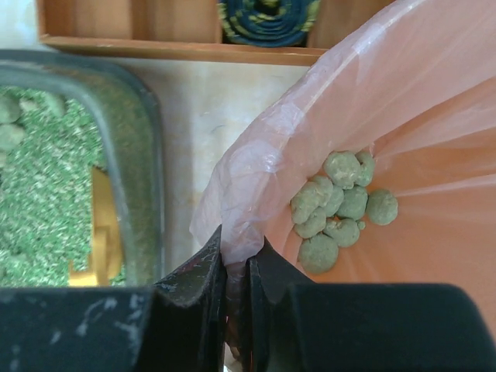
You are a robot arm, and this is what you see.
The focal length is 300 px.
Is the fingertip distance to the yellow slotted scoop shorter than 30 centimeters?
Yes
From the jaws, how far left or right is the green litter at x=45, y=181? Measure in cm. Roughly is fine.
21 centimeters to the left
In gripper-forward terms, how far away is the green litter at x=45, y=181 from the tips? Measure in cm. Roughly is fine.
13 centimeters
